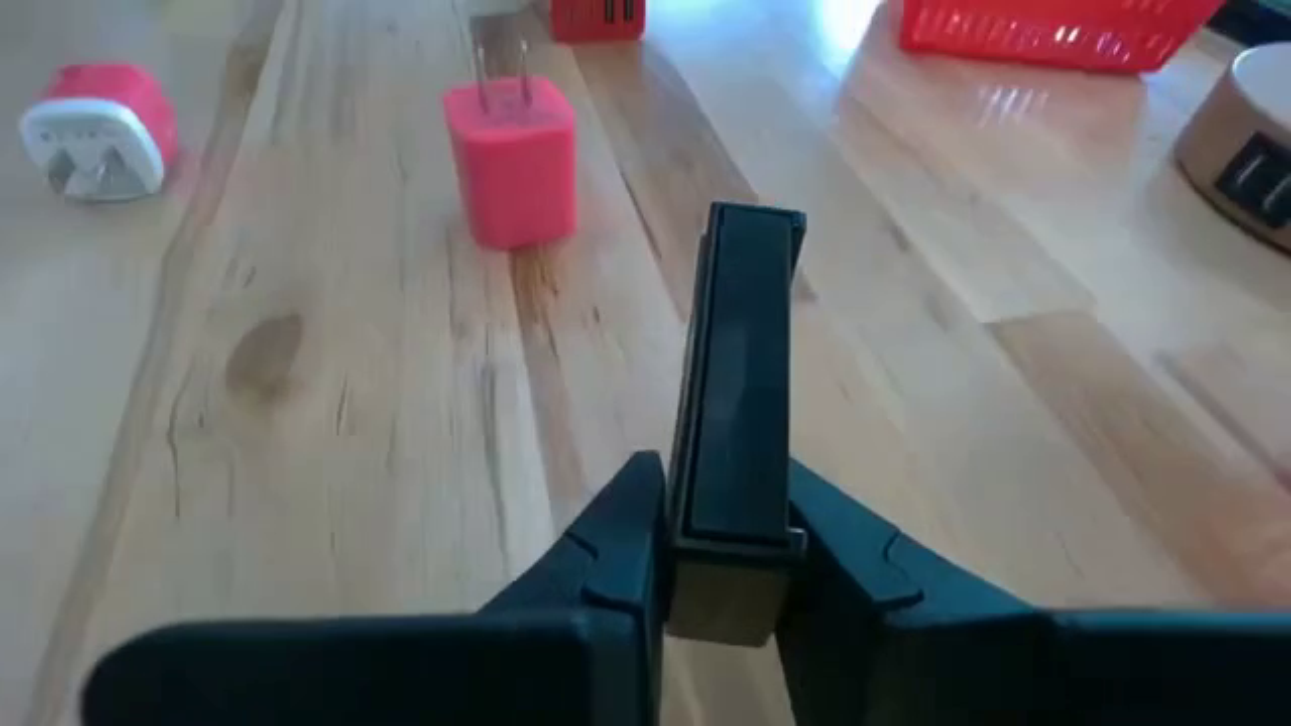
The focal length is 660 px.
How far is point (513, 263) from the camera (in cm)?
19.9
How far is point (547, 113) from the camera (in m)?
0.185
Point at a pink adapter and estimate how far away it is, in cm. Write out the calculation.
Position in the image: (509, 113)
Opposite edges: (502, 79), (534, 242)
Span in pixels = sqrt((534 - 502)**2 + (242 - 79)**2) = 166 px
Actual span ~ 4.8 cm
Distance = focal length * actual span / span in pixels = 660 * 4.8 / 166 = 19.1 cm
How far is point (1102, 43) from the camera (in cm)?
30.5
